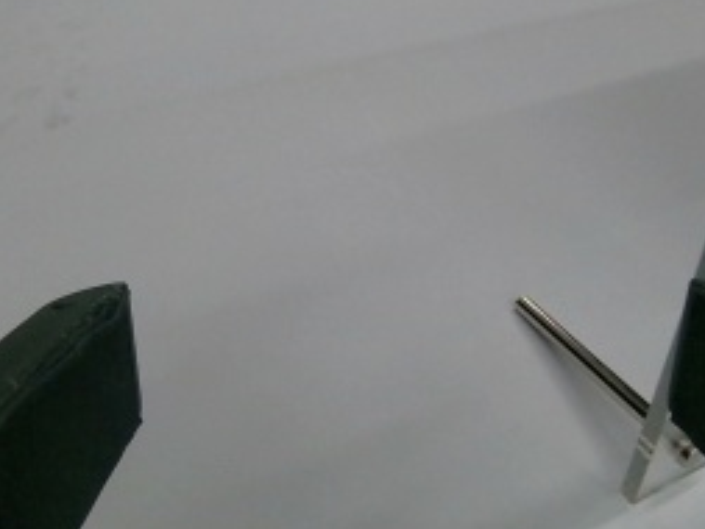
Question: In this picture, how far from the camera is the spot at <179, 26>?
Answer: 13.1 in

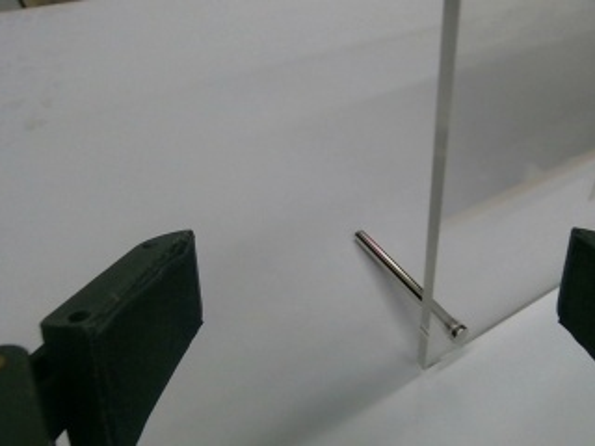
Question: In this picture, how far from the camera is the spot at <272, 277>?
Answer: 7.3 in

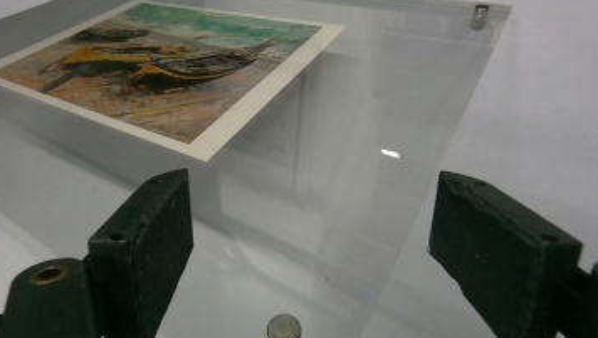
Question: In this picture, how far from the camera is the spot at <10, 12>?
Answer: 14.6 in

